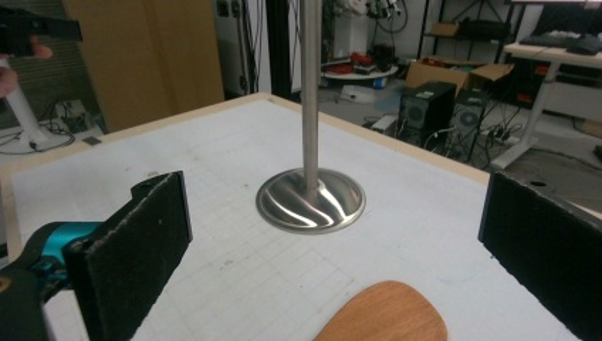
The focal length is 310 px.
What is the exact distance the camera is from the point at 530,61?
228.7 cm

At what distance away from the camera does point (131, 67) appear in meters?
1.775

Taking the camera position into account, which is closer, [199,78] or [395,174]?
[395,174]

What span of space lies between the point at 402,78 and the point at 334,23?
36.67 inches

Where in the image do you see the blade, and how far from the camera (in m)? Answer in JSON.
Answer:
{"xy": [386, 313], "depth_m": 0.264}

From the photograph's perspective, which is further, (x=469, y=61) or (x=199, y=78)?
(x=469, y=61)

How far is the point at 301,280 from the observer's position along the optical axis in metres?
0.304

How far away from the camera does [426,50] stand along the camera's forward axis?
330.2 cm

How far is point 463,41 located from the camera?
2.999m

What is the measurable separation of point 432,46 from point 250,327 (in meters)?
3.632

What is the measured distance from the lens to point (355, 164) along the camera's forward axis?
1.625 ft

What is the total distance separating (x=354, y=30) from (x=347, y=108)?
95.3 centimetres

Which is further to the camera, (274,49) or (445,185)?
(274,49)

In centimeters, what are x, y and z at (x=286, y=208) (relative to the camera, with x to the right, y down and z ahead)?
(-1.8, 4.7, 39.3)

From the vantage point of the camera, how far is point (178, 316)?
276 mm

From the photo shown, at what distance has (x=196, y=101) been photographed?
2.091 metres

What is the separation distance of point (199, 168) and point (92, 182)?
0.160 metres

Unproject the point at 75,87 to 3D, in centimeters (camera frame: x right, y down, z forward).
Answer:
(-165.6, -61.9, 225.6)
